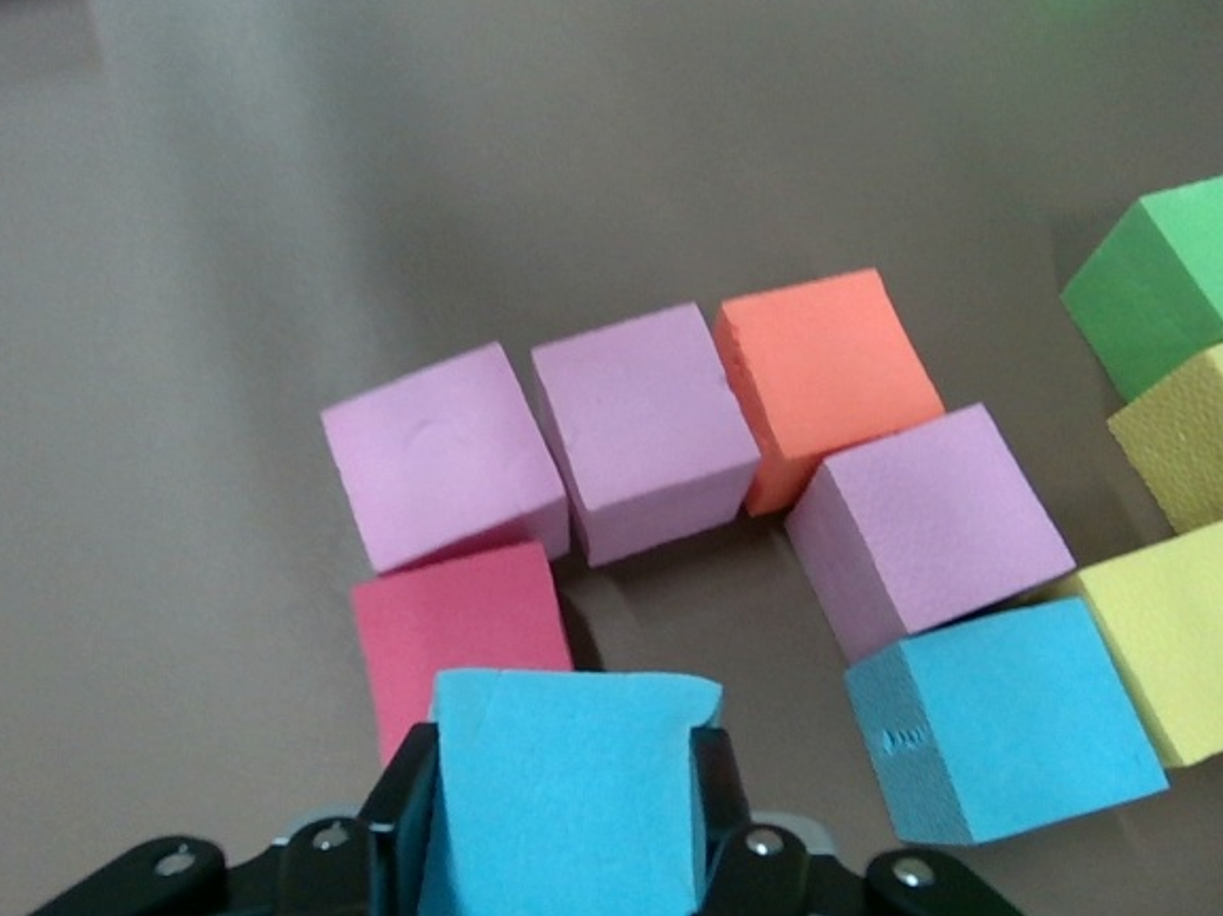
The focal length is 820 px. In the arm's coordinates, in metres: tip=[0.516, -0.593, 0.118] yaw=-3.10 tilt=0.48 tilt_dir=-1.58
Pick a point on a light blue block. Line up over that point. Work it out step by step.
Light blue block: at (1001, 726)
Where the gripper would land: (567, 796)
Gap right in the image: about 0.122 m
Gap up in the image: about 0.019 m
Image right, in the arm's axes = (cos(yaw), sin(yaw)) = (cos(-3.10), sin(-3.10)) = (-0.999, -0.042)
Image up, in the arm's axes = (-sin(yaw), cos(yaw)) = (0.042, -0.999)
Move = gap right * image right + gap up * image up = 0.122 * (-0.999, -0.042) + 0.019 * (0.042, -0.999) = (-0.121, -0.024) m
New position = tip + move = (0.516, -0.593) + (-0.121, -0.024) = (0.395, -0.617) m
Length of the move = sqrt((-0.121)^2 + (-0.024)^2) = 0.123 m
Lined up already (within 0.02 m)? 0.123 >= 0.02, so no
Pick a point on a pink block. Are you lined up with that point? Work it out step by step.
Pink block: at (446, 465)
Where the gripper would land: (567, 796)
Gap right in the image: about -0.042 m
Gap up in the image: about 0.101 m
Image right, in the arm's axes = (cos(yaw), sin(yaw)) = (cos(-3.10), sin(-3.10)) = (-0.999, -0.042)
Image up, in the arm's axes = (-sin(yaw), cos(yaw)) = (0.042, -0.999)
Move = gap right * image right + gap up * image up = -0.042 * (-0.999, -0.042) + 0.101 * (0.042, -0.999) = (0.046, -0.099) m
New position = tip + move = (0.516, -0.593) + (0.046, -0.099) = (0.562, -0.692) m
Length of the move = sqrt(0.046^2 + (-0.099)^2) = 0.109 m
Lined up (within 0.02 m)? 0.109 >= 0.02, so no
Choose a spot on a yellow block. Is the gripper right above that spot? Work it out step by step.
Yellow block: at (1202, 435)
Where the gripper would land: (567, 796)
Gap right in the image: about 0.225 m
Gap up in the image: about 0.122 m
Image right, in the arm's axes = (cos(yaw), sin(yaw)) = (cos(-3.10), sin(-3.10)) = (-0.999, -0.042)
Image up, in the arm's axes = (-sin(yaw), cos(yaw)) = (0.042, -0.999)
Move = gap right * image right + gap up * image up = 0.225 * (-0.999, -0.042) + 0.122 * (0.042, -0.999) = (-0.220, -0.131) m
New position = tip + move = (0.516, -0.593) + (-0.220, -0.131) = (0.296, -0.724) m
Length of the move = sqrt((-0.220)^2 + (-0.131)^2) = 0.256 m
Lined up (within 0.02 m)? 0.256 >= 0.02, so no
